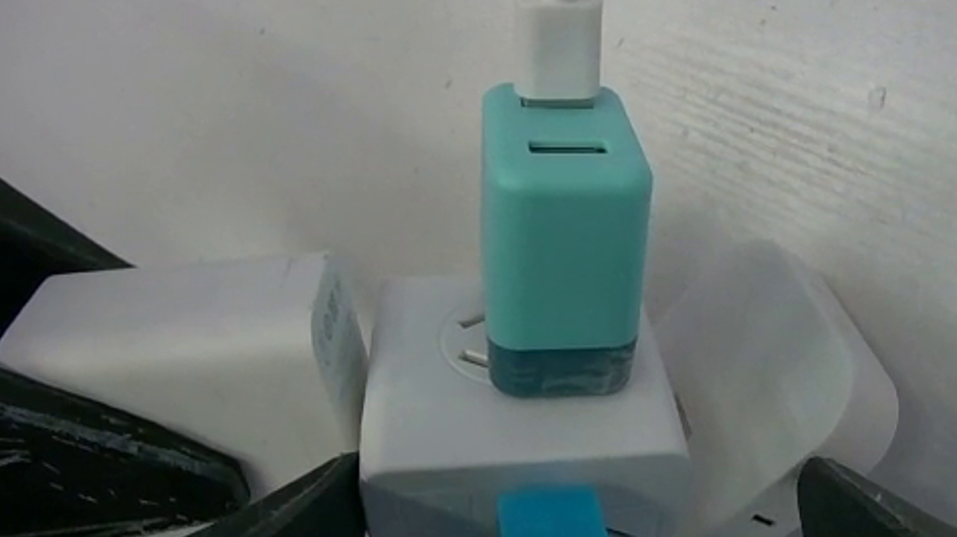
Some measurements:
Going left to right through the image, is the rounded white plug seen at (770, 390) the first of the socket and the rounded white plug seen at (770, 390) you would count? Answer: no
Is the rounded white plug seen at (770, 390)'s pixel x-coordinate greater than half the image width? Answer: yes
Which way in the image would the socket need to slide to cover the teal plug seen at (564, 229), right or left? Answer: right
